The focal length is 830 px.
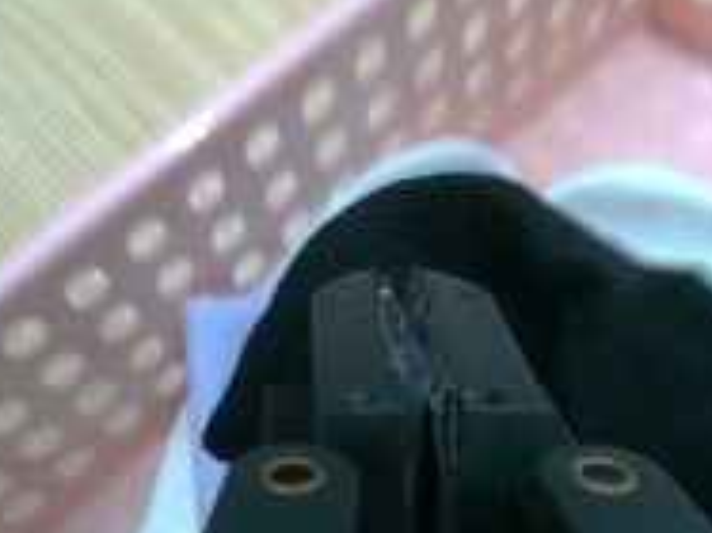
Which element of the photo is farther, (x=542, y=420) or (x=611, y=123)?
(x=611, y=123)

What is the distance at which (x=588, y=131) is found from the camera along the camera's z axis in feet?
0.783

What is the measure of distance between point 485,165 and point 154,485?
114 mm

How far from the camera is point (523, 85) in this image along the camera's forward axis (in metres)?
0.226

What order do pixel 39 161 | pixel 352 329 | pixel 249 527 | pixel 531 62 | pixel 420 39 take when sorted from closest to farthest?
pixel 249 527
pixel 352 329
pixel 420 39
pixel 531 62
pixel 39 161

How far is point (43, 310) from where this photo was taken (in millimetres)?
154

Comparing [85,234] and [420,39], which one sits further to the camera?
[420,39]

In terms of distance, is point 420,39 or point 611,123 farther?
point 611,123

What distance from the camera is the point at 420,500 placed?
0.274ft

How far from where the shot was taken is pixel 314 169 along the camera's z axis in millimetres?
185

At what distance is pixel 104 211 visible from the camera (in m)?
0.151

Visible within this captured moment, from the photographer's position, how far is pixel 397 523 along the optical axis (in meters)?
0.080

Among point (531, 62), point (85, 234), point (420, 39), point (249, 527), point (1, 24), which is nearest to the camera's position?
point (249, 527)

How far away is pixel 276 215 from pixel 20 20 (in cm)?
17.2

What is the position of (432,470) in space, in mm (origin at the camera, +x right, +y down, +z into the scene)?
(8, 21, 83)

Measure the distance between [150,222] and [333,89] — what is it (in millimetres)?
47

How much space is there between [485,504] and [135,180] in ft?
0.324

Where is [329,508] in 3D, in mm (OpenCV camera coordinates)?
(-2, 19, 65)

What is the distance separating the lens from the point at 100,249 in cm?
15.5

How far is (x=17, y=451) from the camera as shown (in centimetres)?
17.3

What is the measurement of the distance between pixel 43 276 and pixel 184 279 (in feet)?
0.115

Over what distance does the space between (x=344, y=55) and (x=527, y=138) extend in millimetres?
87

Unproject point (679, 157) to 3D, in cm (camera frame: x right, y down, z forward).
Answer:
(8.8, -2.9, 23.1)
